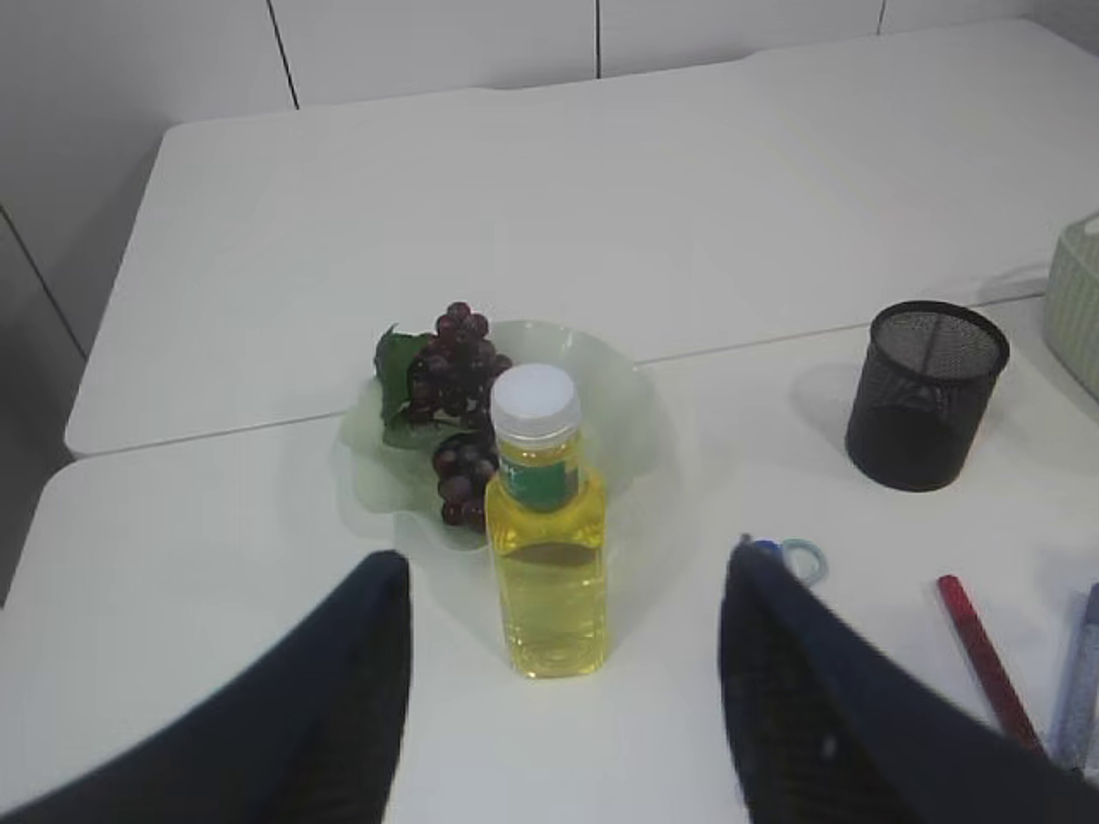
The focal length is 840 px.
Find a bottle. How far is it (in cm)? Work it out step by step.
Pixel: (543, 498)
Endpoints: (486, 521), (603, 520)
Size in the image = √((603 - 486)² + (521 - 520)²) = 117 px
Real size ≈ 5.7 cm
Depth = focal length × real size / size in the image = 840 × 5.7 / 117 = 40.9 cm
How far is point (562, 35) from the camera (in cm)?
109.2
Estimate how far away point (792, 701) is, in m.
0.09
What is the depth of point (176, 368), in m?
0.72
